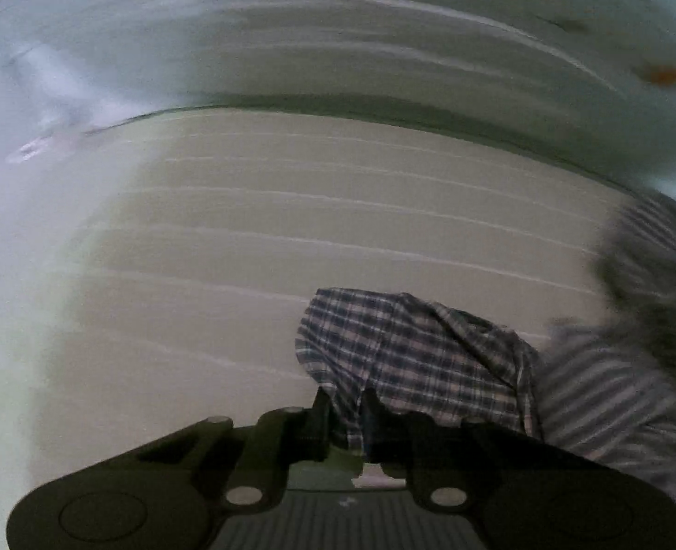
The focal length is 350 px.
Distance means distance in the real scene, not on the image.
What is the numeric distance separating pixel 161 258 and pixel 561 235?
29.0 centimetres

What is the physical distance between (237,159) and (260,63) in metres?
0.14

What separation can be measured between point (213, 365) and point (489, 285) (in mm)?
165

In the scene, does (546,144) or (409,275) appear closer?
(409,275)

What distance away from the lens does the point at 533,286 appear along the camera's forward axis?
19.7 centimetres

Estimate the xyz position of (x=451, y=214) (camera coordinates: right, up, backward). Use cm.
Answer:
(7.9, 4.4, -23.2)

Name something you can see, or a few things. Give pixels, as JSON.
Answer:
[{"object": "shirt", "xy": [406, 356]}]

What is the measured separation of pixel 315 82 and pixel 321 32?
5.6 centimetres

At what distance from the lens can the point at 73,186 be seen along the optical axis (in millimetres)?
261

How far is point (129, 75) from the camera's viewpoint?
1.081 feet

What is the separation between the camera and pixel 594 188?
272 millimetres

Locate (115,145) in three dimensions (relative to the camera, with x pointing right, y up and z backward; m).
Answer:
(-0.239, 0.146, -0.297)

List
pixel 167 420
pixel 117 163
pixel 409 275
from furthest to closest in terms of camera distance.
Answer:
1. pixel 117 163
2. pixel 409 275
3. pixel 167 420

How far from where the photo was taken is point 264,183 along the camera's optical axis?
0.25 metres

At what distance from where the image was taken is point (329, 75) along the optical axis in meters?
0.30

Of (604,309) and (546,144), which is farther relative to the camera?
(546,144)

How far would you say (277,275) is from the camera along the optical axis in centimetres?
19.8

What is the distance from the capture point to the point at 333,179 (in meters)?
0.25
